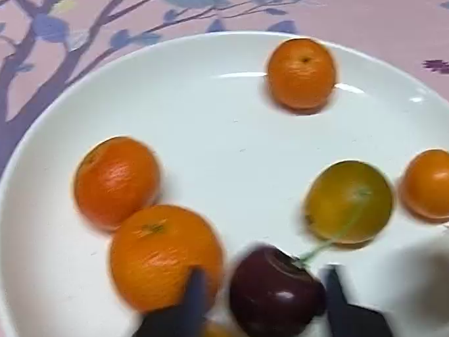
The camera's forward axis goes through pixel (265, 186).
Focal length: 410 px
Relative to the camera, what is the 3D location of the dark red cherry? Give three values in mm along the axes x right, y forward, z up. Answer: (4, 106, -31)
